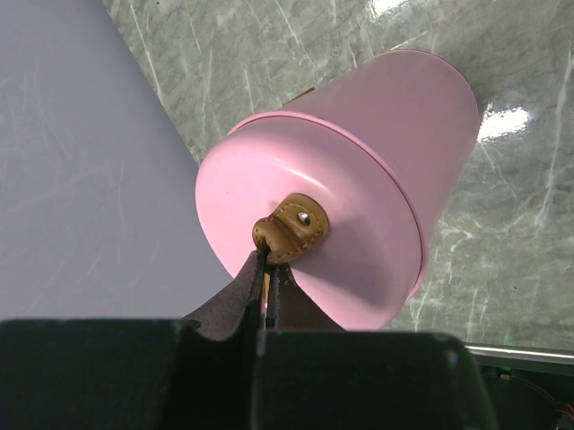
### Pixel x=144, y=257 vs pixel x=476, y=155: how much deeper into the scene is the first?
About 15 centimeters.

### What's the range from the camera to pixel x=172, y=304?
About 41 centimeters.

### Pixel x=435, y=193 further away than pixel x=555, y=229? (yes/no)
No.

### how far away is pixel x=83, y=302 from the camera in this shot
About 34 centimeters.

### depth of pixel x=319, y=204
About 12 centimeters.

### How far from pixel x=555, y=229 is pixel x=476, y=155?
About 7 centimeters.

